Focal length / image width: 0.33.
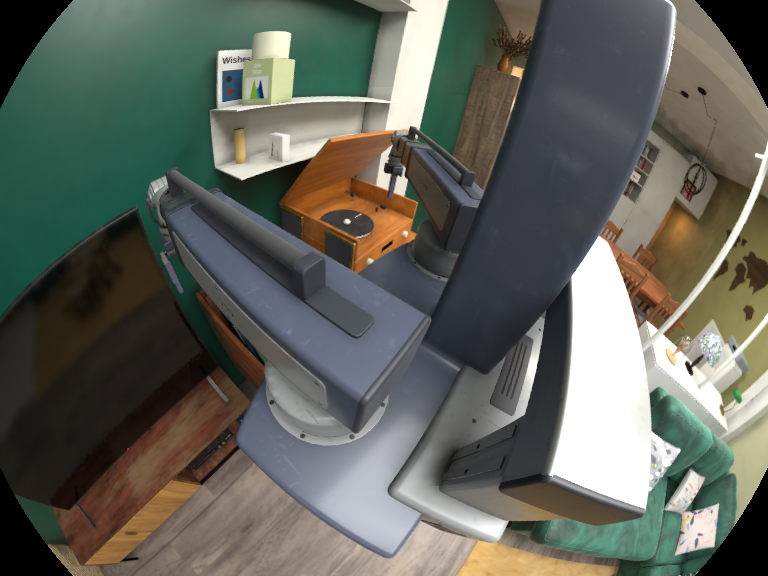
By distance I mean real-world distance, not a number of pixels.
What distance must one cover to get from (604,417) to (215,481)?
5.409ft

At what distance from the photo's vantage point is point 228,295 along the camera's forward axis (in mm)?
181

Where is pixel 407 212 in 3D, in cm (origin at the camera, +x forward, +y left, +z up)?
(123.6, -11.8, 37.8)

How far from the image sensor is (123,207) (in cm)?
43.1

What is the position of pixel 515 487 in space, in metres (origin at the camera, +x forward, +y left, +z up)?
(0.096, -0.072, -0.109)

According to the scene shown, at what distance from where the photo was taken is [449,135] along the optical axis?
2.166 m

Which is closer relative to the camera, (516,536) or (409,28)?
(409,28)

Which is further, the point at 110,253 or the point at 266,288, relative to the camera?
the point at 110,253

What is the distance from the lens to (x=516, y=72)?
121.38 inches

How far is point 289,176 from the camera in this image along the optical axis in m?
0.970

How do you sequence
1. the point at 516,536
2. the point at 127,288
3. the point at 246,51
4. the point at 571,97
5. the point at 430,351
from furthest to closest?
the point at 516,536 > the point at 246,51 > the point at 127,288 > the point at 430,351 > the point at 571,97

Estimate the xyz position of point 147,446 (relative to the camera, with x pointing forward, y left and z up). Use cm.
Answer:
(57.6, 97.5, -65.3)

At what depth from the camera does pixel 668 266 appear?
97.06 inches

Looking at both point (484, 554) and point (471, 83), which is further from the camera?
point (471, 83)

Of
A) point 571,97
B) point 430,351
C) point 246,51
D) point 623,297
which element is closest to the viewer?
point 571,97

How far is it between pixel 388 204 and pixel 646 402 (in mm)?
1286

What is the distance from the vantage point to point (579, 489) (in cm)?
7.2

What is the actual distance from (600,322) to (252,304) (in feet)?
0.922

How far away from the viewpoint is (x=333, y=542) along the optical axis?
81.6cm

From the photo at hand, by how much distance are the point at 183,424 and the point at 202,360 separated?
31.7 centimetres

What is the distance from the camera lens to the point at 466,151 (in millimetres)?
2381

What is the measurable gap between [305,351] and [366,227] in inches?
39.01

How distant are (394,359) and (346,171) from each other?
113.8cm
